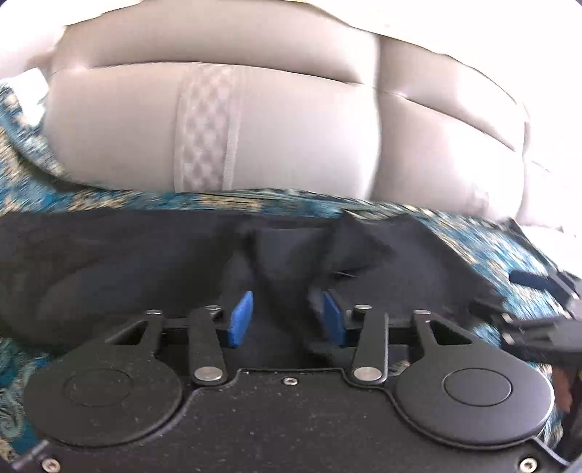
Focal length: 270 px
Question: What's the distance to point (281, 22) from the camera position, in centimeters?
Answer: 39.4

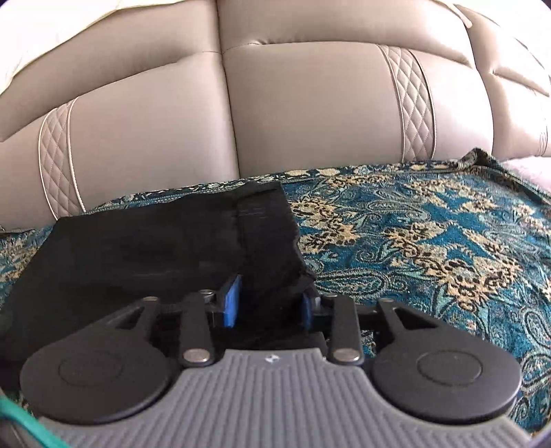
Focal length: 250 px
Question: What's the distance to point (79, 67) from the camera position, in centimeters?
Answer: 32.8

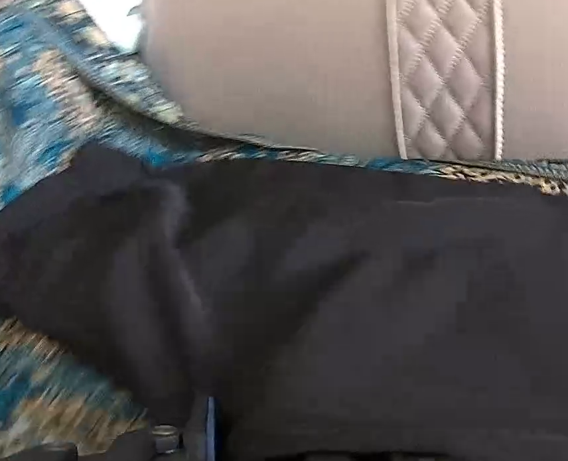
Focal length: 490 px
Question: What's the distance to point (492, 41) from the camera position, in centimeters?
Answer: 34.3

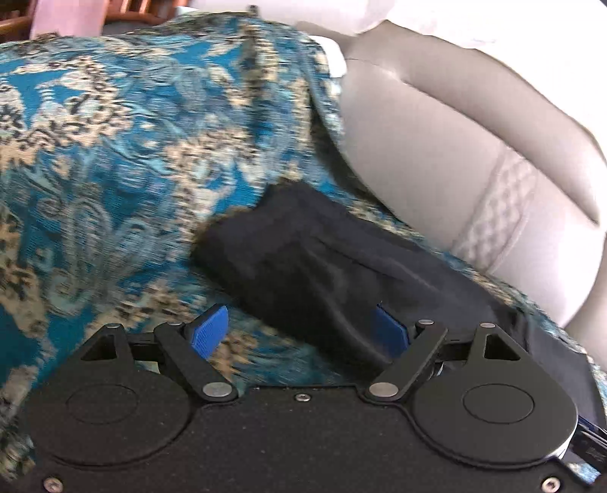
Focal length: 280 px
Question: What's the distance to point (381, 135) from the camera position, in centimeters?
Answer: 43.4

